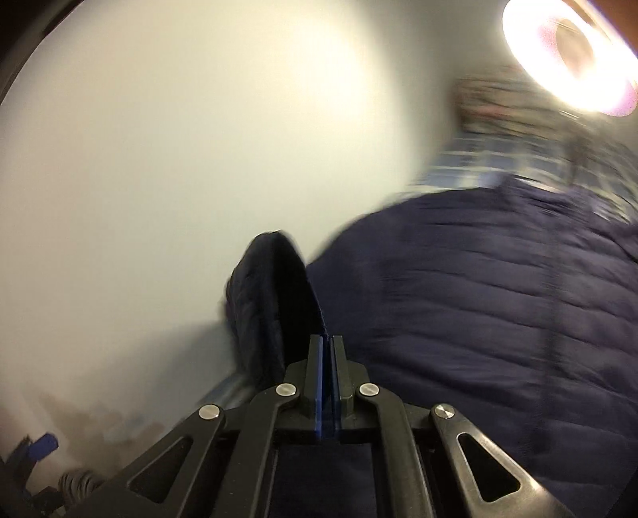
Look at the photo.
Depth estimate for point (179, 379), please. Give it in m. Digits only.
0.306
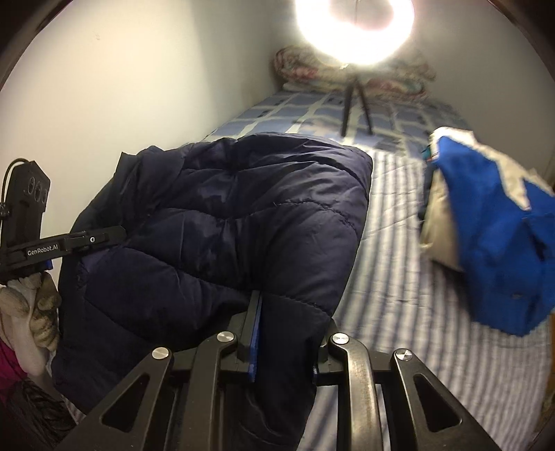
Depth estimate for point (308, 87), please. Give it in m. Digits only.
0.831
